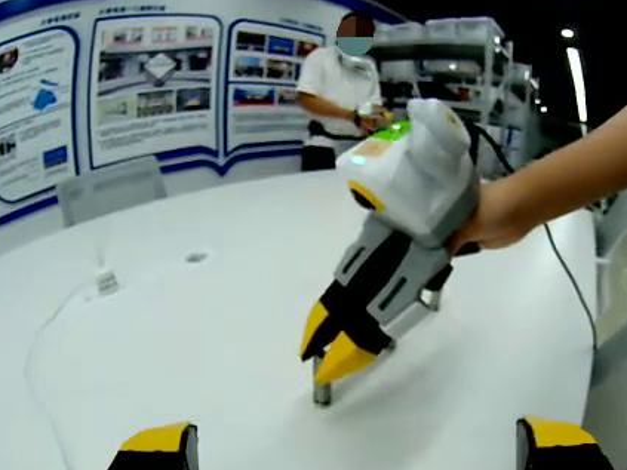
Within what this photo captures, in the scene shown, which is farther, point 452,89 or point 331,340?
point 452,89

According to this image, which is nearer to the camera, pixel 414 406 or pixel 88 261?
pixel 414 406

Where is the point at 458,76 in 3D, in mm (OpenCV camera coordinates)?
(1713, -2052, 3268)

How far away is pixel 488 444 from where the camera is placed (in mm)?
186

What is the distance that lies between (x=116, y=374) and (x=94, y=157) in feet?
6.467

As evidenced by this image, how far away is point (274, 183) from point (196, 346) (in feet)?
2.961

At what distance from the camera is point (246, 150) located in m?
2.464

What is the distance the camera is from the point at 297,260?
528 mm

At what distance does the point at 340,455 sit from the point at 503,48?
3020 mm

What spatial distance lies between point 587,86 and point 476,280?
5.186 metres

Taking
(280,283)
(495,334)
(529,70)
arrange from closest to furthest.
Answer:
(495,334) → (280,283) → (529,70)

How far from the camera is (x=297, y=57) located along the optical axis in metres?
2.473

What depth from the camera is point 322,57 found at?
1.434 meters

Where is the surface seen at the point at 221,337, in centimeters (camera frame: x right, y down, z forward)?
(-10.8, 11.3, 33.6)

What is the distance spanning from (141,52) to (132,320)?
2079mm

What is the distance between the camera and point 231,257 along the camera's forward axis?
541mm

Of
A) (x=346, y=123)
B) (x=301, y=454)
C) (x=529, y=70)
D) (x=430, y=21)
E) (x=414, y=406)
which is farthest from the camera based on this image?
(x=529, y=70)

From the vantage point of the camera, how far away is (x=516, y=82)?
102.71 inches

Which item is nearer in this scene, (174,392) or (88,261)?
(174,392)

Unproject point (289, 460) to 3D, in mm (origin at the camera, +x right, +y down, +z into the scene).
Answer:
(-23, 167, 192)

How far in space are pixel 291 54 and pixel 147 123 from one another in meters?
1.334

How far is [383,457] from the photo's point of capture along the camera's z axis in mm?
191

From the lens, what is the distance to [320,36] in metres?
2.537
